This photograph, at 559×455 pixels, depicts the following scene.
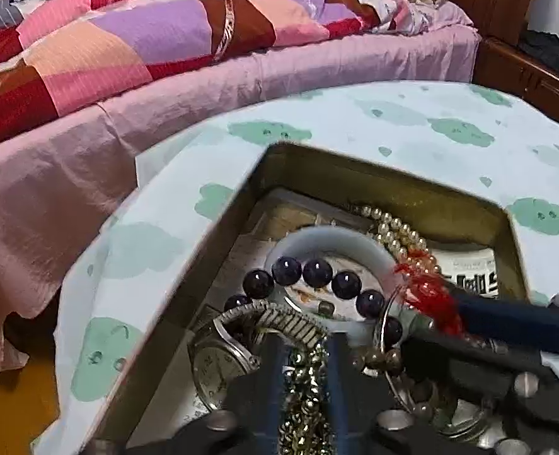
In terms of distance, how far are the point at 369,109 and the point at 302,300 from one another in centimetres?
23.8

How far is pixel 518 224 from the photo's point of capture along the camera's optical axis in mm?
260

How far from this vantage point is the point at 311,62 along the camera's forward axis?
0.93 m

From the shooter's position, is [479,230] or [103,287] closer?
[103,287]

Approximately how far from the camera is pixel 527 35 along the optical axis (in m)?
1.33

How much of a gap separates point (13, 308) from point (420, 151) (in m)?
0.80

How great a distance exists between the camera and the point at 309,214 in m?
0.24

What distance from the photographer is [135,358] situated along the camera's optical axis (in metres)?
0.11

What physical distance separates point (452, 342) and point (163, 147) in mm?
290

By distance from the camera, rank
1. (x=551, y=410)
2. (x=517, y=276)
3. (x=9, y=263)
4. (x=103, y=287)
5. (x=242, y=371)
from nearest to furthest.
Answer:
(x=551, y=410) → (x=242, y=371) → (x=517, y=276) → (x=103, y=287) → (x=9, y=263)

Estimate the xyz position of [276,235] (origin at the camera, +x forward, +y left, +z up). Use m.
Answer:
(0.227, 0.002, -0.005)

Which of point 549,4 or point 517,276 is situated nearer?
point 517,276

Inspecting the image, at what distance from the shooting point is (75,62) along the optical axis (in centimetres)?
63.0

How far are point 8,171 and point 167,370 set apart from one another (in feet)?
2.01

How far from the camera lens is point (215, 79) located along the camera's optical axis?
793 mm

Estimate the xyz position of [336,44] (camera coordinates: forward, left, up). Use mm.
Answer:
(1007, -154, 520)

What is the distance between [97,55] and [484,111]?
2.231ft

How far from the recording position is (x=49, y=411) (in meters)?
0.68

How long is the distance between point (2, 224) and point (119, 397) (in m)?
0.67

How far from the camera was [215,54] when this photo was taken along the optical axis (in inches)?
31.92

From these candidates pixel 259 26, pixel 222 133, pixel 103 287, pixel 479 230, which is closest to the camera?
pixel 103 287

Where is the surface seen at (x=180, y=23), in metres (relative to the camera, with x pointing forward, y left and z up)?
(0.754, 0.222, 0.449)

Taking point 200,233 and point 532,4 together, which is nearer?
point 200,233
